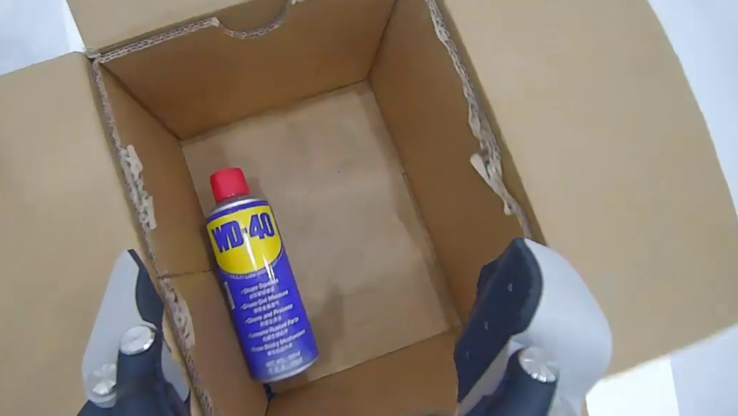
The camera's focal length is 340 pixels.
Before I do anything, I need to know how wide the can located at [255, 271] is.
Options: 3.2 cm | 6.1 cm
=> 6.1 cm
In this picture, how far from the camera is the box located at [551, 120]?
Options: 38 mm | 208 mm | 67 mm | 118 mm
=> 208 mm
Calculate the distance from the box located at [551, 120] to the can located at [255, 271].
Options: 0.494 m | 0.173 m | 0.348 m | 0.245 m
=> 0.245 m
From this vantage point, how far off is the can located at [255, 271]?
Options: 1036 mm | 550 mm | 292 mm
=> 292 mm
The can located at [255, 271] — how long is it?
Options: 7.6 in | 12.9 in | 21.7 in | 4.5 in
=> 7.6 in
